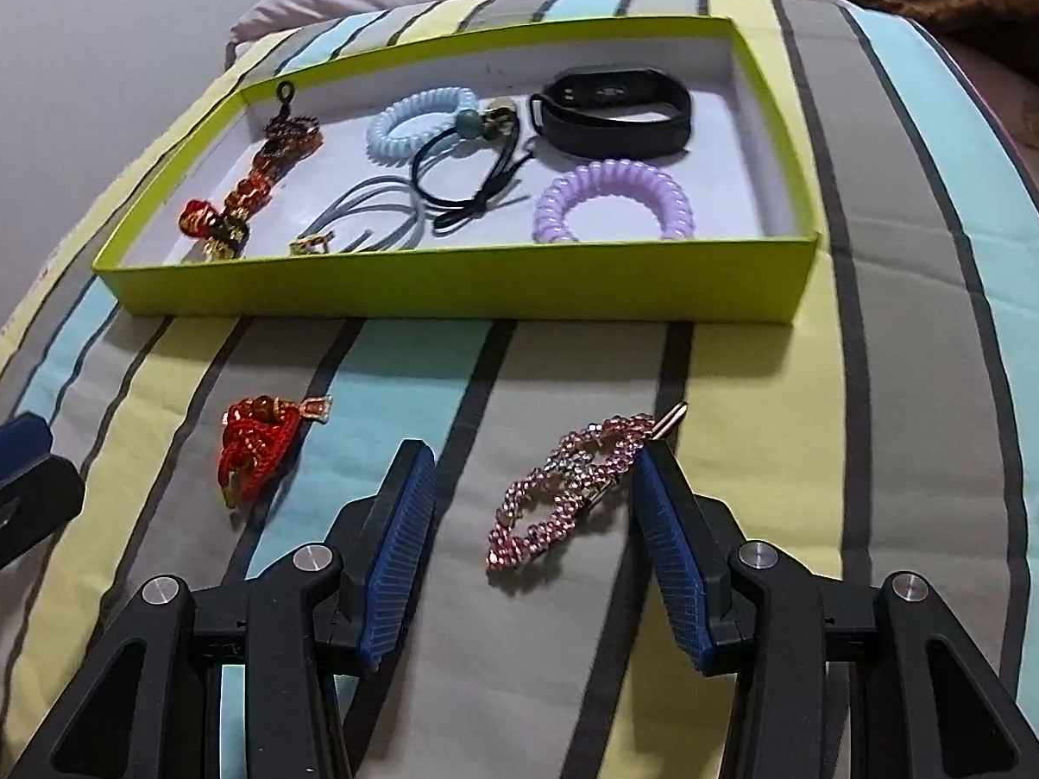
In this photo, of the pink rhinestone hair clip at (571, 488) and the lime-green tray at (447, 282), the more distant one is the lime-green tray.
